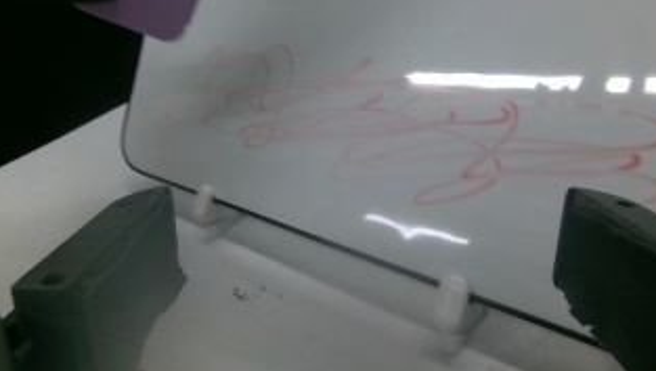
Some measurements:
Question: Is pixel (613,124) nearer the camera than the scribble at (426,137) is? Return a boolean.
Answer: true

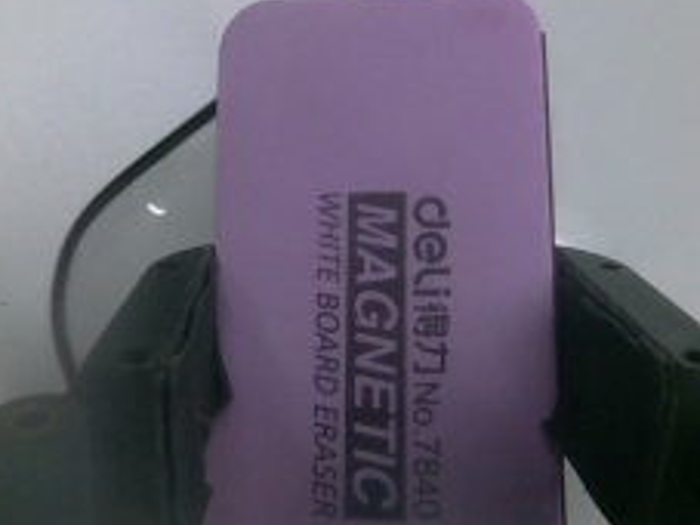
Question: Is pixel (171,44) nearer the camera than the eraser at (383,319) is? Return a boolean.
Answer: false

